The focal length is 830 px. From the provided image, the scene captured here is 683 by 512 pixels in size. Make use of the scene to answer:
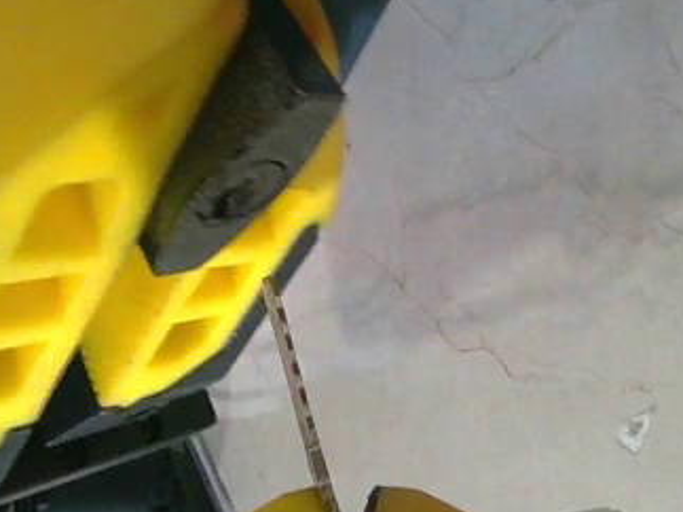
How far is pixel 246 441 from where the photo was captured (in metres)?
0.351

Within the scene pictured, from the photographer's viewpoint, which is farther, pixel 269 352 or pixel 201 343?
pixel 269 352

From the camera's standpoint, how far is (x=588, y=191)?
16.4cm

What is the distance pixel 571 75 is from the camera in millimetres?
168

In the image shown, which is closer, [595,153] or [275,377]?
[595,153]

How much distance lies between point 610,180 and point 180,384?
0.293ft

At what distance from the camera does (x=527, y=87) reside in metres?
0.181

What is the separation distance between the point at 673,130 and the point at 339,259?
0.453ft

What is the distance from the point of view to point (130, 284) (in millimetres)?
104

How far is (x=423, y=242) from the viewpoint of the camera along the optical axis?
22.1 cm

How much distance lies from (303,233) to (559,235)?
76mm

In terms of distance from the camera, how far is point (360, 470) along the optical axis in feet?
0.834

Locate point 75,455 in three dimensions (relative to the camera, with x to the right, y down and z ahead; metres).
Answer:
(-0.042, 0.032, 0.133)

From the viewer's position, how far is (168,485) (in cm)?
42.4

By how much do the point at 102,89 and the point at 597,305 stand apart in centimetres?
11.6

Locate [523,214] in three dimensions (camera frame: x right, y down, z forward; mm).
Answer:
(40, -9, 183)

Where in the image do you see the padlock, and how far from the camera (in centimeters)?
[235, 170], 8.6 centimeters

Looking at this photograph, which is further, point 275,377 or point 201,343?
point 275,377

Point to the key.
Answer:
[305, 419]
